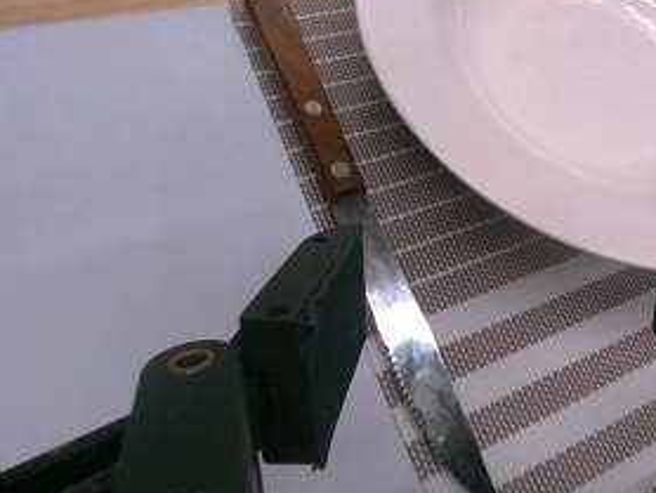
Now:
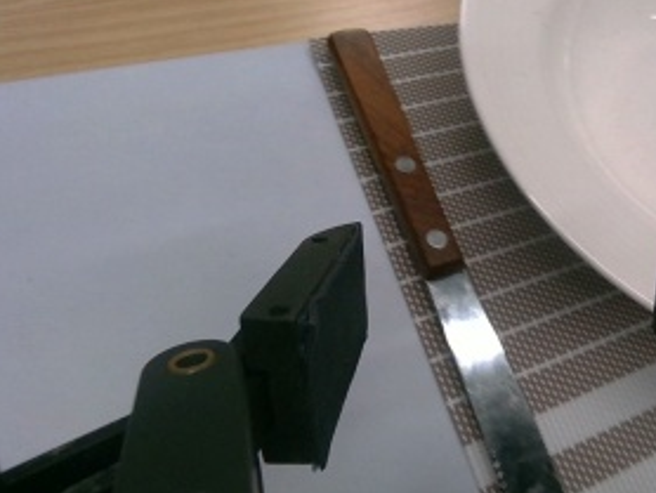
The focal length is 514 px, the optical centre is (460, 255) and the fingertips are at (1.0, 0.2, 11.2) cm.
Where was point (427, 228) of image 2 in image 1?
[331, 160]
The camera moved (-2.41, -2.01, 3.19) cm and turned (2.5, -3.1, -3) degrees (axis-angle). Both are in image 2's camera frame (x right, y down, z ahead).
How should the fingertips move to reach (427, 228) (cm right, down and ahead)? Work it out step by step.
Same point in image 1: (331, 160)
Lens distortion: small
Without the rotation = (331, 160) rotated by (-2.5, 3.1, 3) degrees = (365, 178)
Shift in x = 365 - 427 = -62 px
Pixels from centre = 365 - 460 = -95 px
Depth = (focal length · move right - pixels from centre · move ahead) / shift = (514 · (-2.41) - (-95) · 3.19) / (-62) = (-1238.74 - (-303.05)) / (-62) = -935.69 / (-62) = 15.1 cm
Right of the camera = (x - centre x) · depth / focal length = (427 - 460) · 15.1 / 514 = -1.0 cm
Down from the camera = (y - centre y) · depth / focal length = (228 - 255) · 15.1 / 514 = -0.8 cm
From the fingertips = (right, down, depth) - fingertips = (-1.0, -0.8, 15.1) - (1.0, 0.2, 11.2) = (-2.0, -1.0, 3.9) cm
Between the fingers? no
